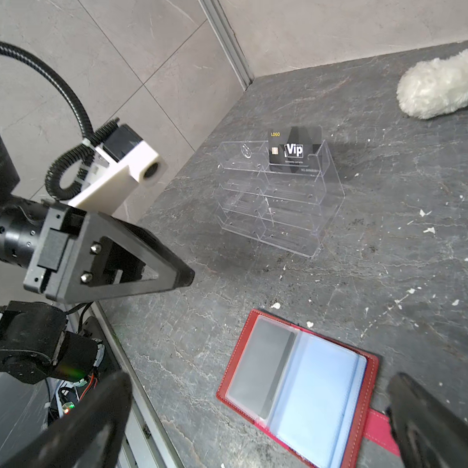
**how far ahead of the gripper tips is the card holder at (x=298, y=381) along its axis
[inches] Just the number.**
4.5

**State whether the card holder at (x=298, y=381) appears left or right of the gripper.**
right

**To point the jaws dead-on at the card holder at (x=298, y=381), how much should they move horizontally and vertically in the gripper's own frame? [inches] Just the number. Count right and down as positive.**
1.6, 6.3

